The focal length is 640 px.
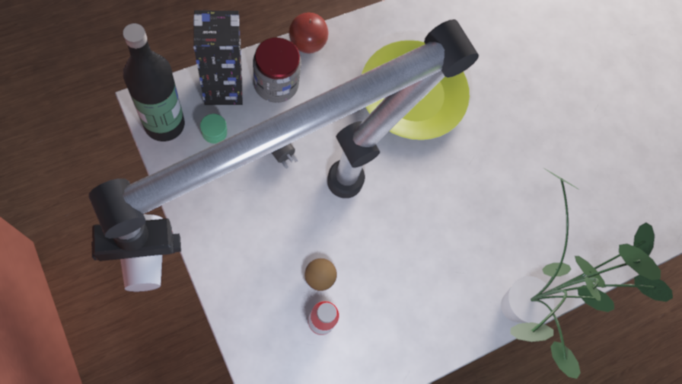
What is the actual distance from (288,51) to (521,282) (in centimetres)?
58.0

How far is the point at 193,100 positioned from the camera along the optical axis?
1221mm

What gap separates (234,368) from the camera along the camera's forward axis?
1071 millimetres

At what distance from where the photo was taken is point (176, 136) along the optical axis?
1191 mm

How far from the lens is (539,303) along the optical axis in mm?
1093

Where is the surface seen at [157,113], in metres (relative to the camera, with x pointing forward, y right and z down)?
(1.080, -0.308, -0.131)

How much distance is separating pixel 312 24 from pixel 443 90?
29.2 cm

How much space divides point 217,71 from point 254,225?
0.28 metres

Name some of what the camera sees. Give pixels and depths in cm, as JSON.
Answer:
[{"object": "bottle", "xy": [323, 318], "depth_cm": 101.2}, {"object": "cylinder", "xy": [213, 128], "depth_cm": 117.3}, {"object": "ball", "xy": [320, 274], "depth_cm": 108.2}, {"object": "box", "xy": [218, 56], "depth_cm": 106.0}]

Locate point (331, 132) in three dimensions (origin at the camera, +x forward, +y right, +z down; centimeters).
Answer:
(123.3, -1.8, -11.5)

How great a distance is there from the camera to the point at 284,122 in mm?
813

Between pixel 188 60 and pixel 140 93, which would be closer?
pixel 140 93

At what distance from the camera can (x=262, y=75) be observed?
115.9cm

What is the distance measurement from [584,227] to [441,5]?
1.780 feet

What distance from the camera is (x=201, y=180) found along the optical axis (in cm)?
80.6

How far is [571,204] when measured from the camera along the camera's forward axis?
1.24 m

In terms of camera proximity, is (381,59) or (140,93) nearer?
(140,93)
